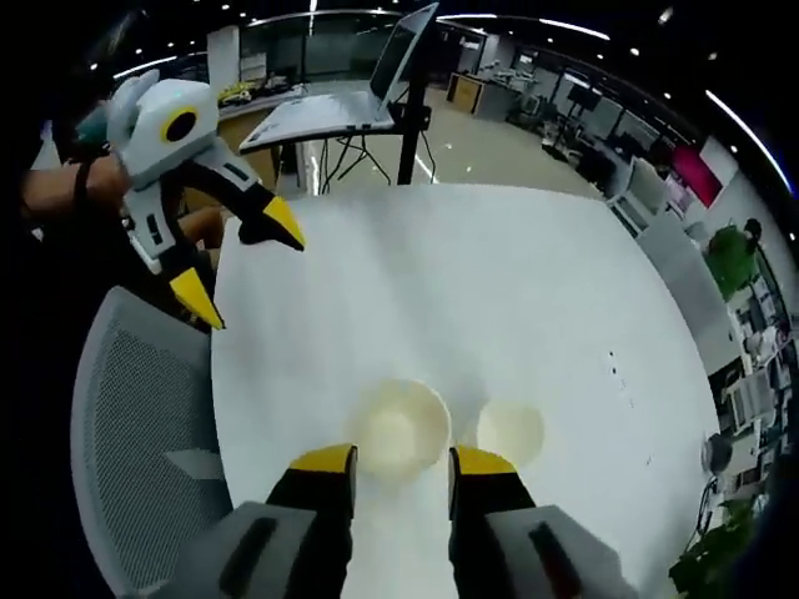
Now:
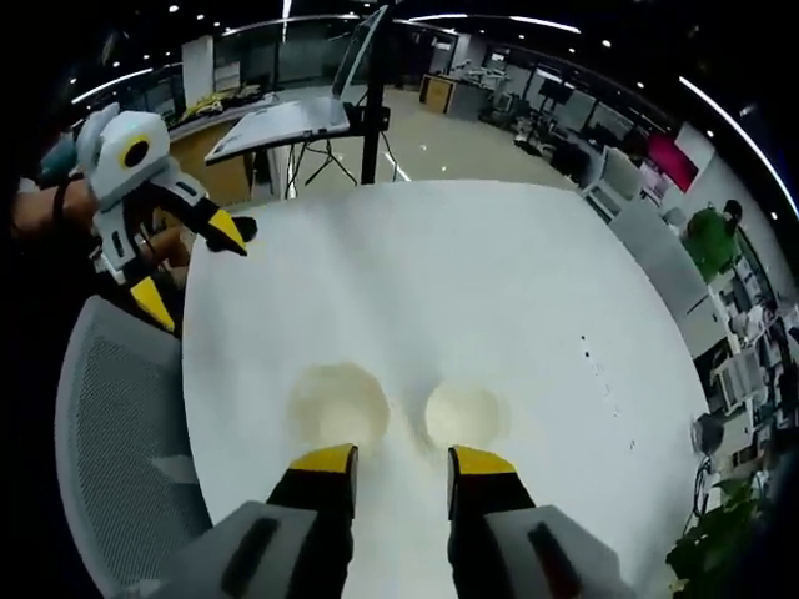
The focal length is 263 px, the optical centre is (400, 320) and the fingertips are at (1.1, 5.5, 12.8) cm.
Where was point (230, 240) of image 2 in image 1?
[286, 232]
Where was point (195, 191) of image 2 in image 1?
[246, 175]
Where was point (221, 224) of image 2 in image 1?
[277, 214]
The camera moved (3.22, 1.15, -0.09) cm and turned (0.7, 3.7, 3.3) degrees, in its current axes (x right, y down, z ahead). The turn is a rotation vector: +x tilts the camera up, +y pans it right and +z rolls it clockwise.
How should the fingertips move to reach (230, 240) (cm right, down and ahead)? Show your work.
Match in image 1: (286, 232)
Lens distortion: too large to triangulate
Depth ≈ 19.2 cm
Right of the camera ≈ -15.3 cm
Down from the camera ≈ -7.2 cm
From the fingertips = (right, down, depth) − fingertips = (-15.3, -7.2, 19.2) − (1.1, 5.5, 12.8) = (-16.4, -12.7, 6.4) cm
Between the fingers? no
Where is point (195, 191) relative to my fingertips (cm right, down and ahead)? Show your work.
Match in image 1: (246, 175)
Lens distortion: too large to triangulate
Depth ≈ 16.3 cm
Right of the camera ≈ -18.7 cm
Down from the camera ≈ -11.8 cm
From the fingertips = (right, down, depth) − fingertips = (-18.7, -11.8, 16.3) − (1.1, 5.5, 12.8) = (-19.8, -17.3, 3.5) cm
Between the fingers? no
